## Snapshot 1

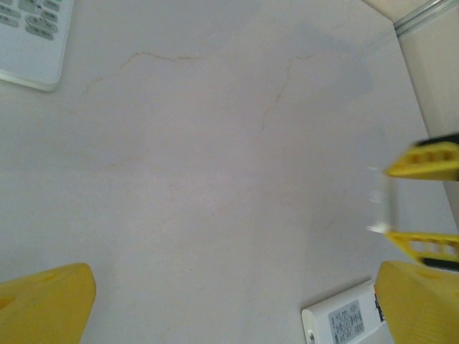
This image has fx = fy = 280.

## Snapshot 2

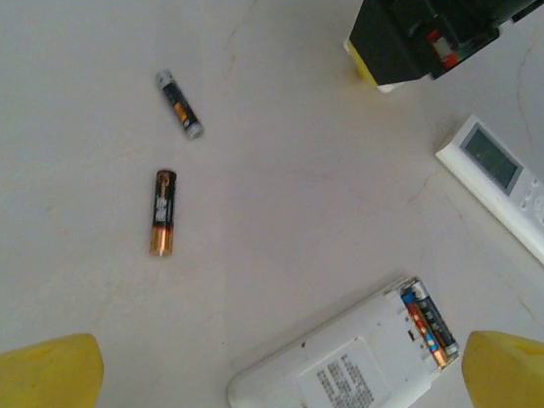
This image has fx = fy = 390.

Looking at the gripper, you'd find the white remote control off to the right in this shot.
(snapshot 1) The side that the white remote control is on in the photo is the left.
